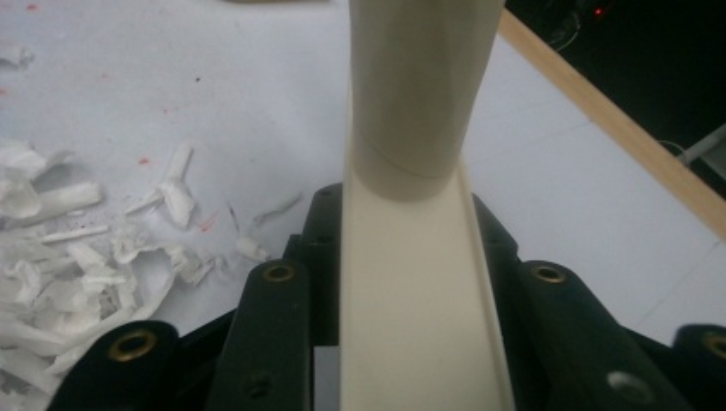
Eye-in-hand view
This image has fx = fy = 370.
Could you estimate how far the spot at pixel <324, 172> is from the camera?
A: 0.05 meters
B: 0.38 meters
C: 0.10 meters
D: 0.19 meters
D

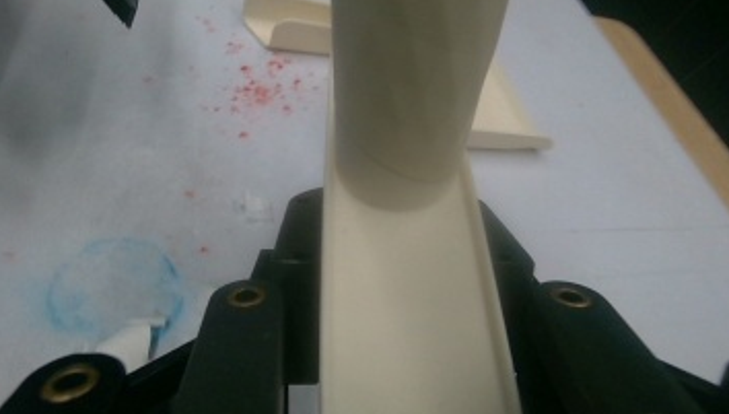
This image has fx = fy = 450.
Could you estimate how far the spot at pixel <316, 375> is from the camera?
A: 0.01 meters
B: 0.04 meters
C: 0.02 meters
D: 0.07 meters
D

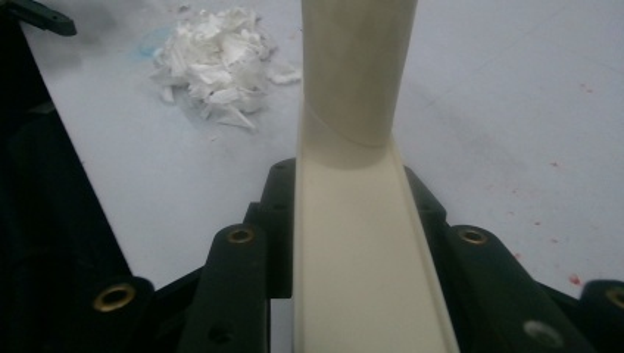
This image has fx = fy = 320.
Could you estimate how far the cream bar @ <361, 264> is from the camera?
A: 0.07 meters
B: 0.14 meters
A

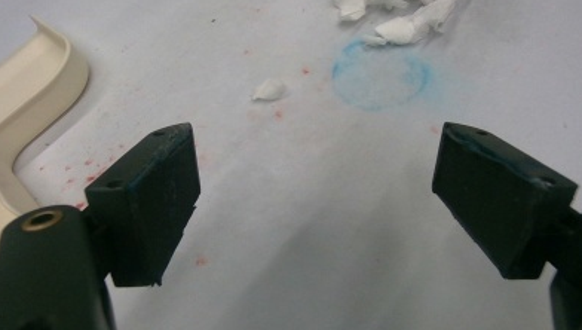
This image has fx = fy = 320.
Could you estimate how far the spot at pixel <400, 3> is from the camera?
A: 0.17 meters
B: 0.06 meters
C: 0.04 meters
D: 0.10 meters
A

